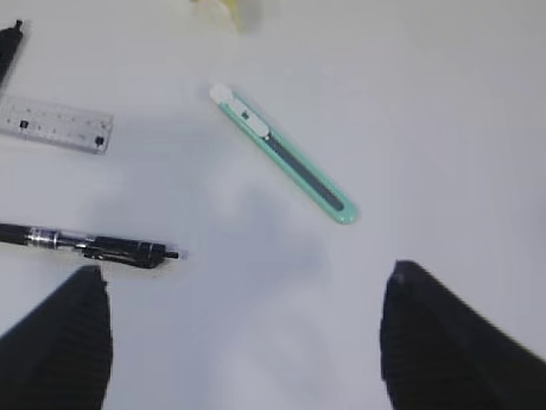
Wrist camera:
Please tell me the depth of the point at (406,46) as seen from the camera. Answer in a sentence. The camera is 412 mm from the point at (406,46).
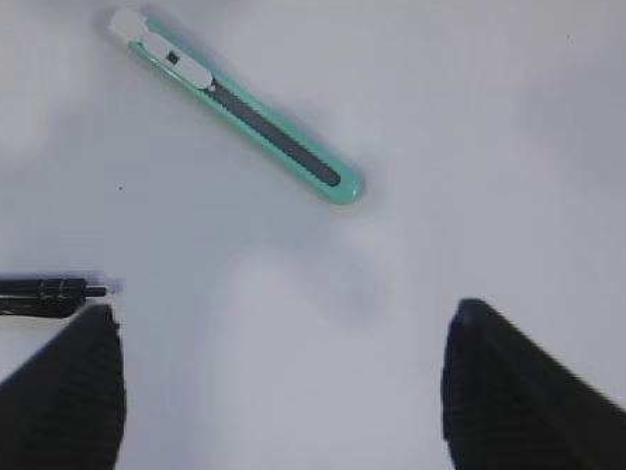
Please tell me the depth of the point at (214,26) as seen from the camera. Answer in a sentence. The camera is 297 mm from the point at (214,26).
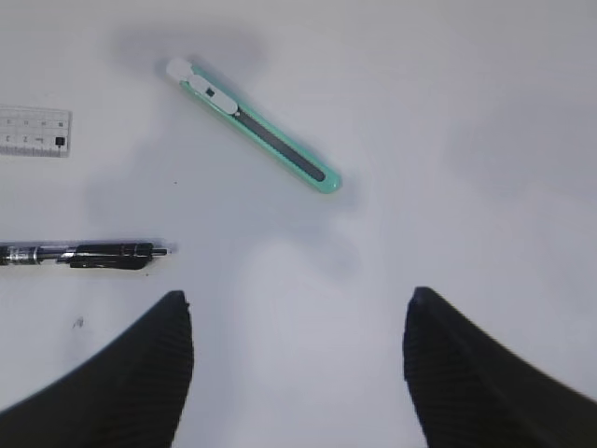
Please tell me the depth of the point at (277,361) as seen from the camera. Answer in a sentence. The camera is 283 mm from the point at (277,361).
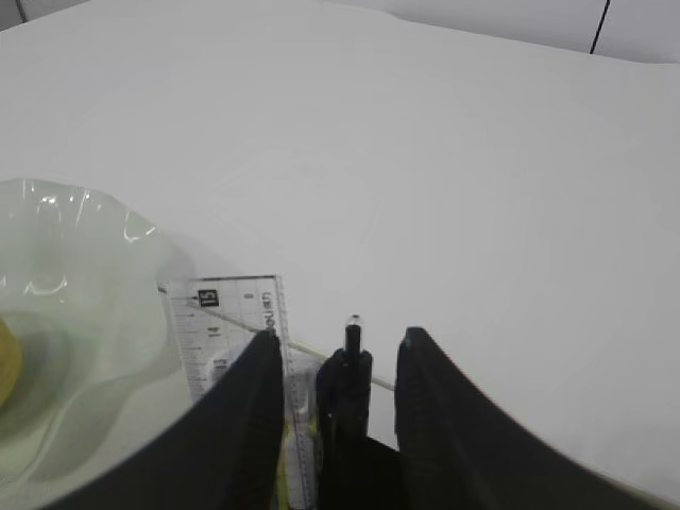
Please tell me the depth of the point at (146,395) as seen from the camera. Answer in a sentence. The camera is 281 mm from the point at (146,395).
